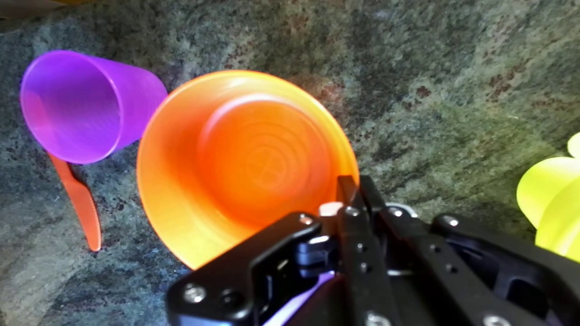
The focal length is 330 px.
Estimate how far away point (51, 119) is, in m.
0.248
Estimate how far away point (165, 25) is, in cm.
28.7
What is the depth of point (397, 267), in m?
0.108
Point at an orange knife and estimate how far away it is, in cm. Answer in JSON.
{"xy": [82, 204], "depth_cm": 34.4}
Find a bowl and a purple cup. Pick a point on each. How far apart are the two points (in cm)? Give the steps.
Bowl: pixel (258, 153), depth ≈ 20.9 cm
Purple cup: pixel (140, 99), depth ≈ 24.6 cm
Offset in the image plane ≈ 10.1 cm
Depth offset = 24.6 − 20.9 = 3.7 cm
Straight-line distance = √(offset in the image plane² + depth offset²) = √(10.1² + 3.7²) = 10.8 cm
